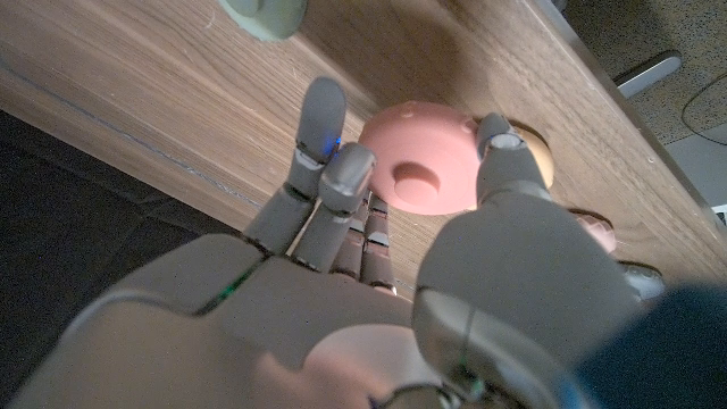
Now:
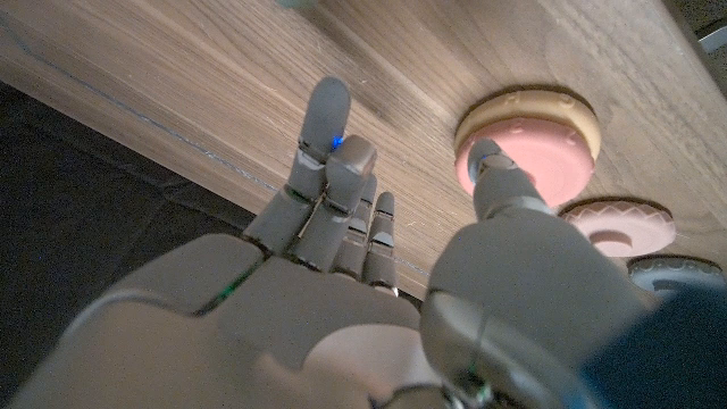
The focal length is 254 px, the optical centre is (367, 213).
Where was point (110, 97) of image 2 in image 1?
[91, 113]
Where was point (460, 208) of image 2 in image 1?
[432, 221]
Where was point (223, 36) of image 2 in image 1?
[205, 62]
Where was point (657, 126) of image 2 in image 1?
[586, 147]
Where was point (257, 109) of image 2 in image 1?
[238, 128]
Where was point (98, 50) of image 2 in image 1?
[80, 70]
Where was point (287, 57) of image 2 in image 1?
[266, 81]
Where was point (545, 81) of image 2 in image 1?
[491, 108]
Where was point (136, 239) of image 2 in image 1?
[112, 256]
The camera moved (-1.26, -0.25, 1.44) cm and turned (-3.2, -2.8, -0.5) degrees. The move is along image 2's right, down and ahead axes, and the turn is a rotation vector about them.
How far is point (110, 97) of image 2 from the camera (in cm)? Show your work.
Same point in image 1: (91, 113)
Lens distortion: small, but non-square pixels can throw off triangulation
Depth by eye ≈ 39.6 cm
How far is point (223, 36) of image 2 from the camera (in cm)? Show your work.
Same point in image 1: (205, 62)
Lens distortion: small, but non-square pixels can throw off triangulation
Depth by eye ≈ 21.5 cm
